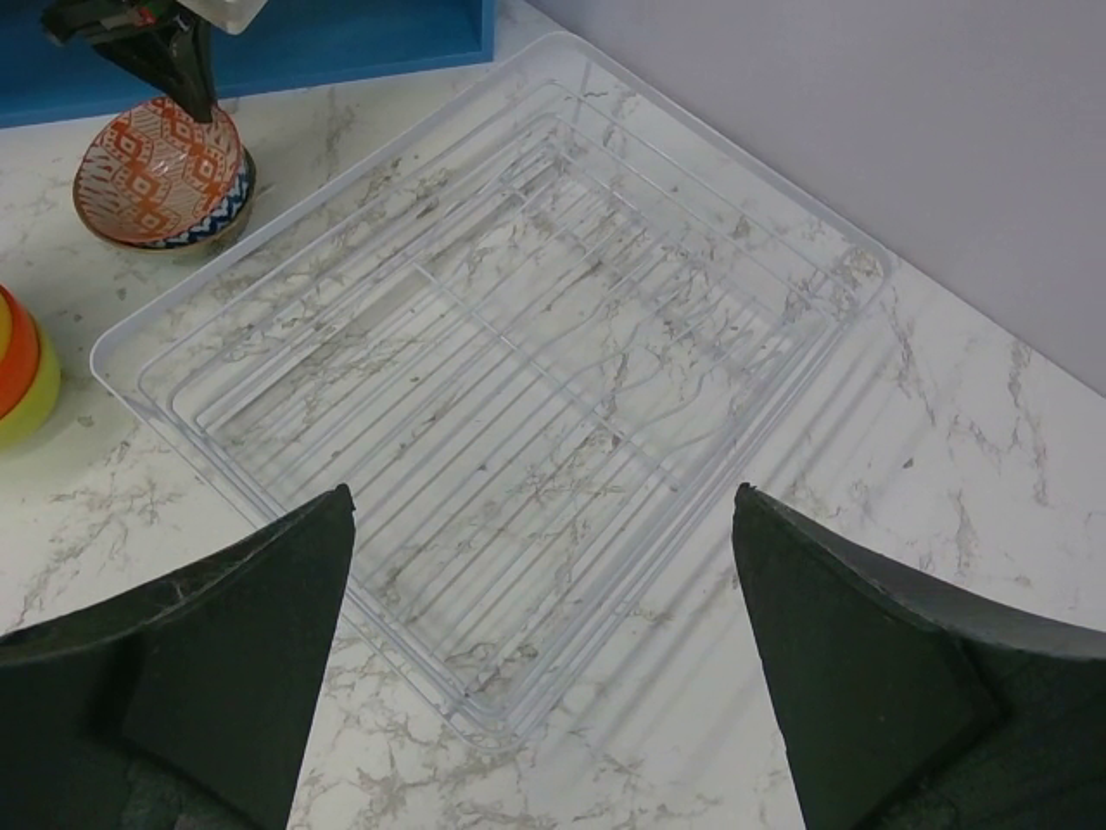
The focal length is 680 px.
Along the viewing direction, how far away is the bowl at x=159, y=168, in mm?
Looks like 498mm.
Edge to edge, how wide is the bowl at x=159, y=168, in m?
Just about 0.122m.
